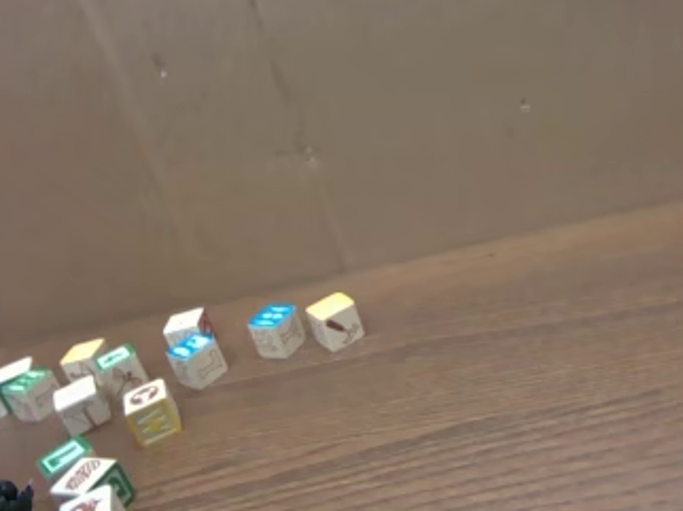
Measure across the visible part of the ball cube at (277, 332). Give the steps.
Actual size ≈ 4.4 cm
Edges: (267, 305), (287, 356)
Size in pixels = √((287 - 267)² + (356 - 305)²) = 55 px
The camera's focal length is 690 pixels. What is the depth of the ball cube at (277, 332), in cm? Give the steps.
Distance = focal length × actual size / size in pixels = 690 × 4.4 / 55 = 55.2 cm
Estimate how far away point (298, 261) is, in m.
0.663
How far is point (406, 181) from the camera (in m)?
0.615
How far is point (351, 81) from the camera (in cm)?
58.2
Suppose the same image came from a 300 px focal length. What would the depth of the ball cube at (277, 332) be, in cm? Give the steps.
Distance = focal length × actual size / size in pixels = 300 × 4.4 / 55 = 24.0 cm
